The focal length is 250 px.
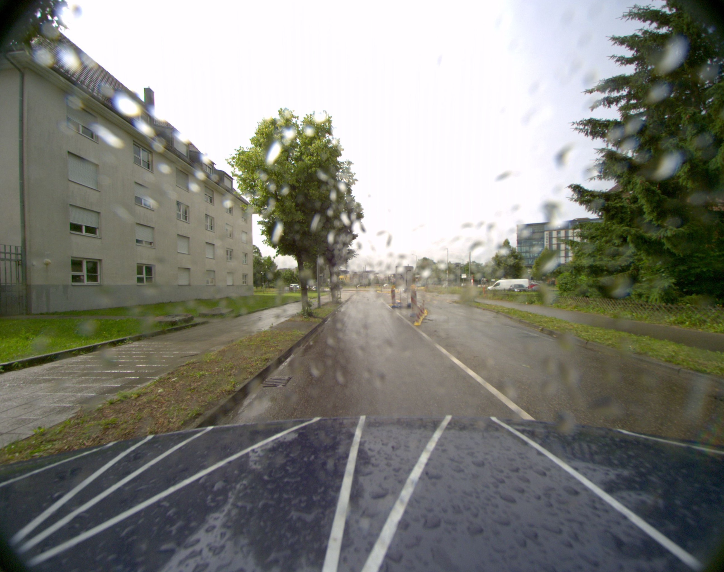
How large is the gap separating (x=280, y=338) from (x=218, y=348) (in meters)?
1.65

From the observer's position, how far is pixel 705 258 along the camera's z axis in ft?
33.9

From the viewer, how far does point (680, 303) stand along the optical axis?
10.2 metres

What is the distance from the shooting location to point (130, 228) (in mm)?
16431

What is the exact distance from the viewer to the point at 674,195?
1231cm

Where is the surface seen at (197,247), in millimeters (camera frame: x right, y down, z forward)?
(-15070, -3775, 23019)

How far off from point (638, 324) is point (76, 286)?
2562cm

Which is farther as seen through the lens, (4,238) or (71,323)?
(4,238)

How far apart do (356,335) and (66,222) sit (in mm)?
16184

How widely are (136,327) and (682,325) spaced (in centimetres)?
1799

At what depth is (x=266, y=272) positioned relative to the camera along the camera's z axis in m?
68.0

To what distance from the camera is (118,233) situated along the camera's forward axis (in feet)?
51.2

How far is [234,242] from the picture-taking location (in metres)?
29.7

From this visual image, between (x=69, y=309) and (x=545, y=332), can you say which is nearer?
(x=545, y=332)

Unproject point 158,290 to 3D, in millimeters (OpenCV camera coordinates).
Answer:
(-15010, 111, 18611)

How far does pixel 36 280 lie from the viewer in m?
11.7

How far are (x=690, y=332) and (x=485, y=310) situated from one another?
803cm

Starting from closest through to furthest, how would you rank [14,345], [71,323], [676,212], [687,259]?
[14,345] → [71,323] → [676,212] → [687,259]

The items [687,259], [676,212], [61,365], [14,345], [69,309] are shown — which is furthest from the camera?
[69,309]

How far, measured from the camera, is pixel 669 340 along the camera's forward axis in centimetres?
683

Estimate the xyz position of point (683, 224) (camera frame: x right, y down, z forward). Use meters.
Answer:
(14.20, -2.84, 11.27)

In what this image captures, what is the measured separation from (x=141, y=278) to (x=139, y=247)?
2.04 metres

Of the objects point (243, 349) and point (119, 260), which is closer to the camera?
point (243, 349)
